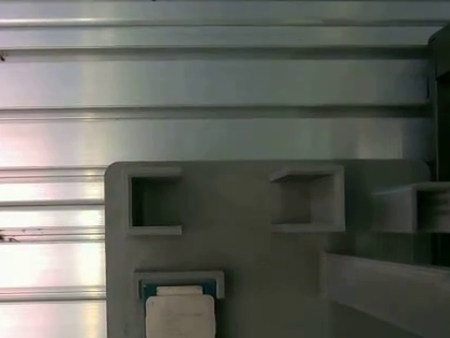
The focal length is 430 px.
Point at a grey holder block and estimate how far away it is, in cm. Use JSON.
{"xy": [422, 206], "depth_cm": 25.6}
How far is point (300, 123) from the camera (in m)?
0.283
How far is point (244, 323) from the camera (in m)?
0.277
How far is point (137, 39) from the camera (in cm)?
28.1
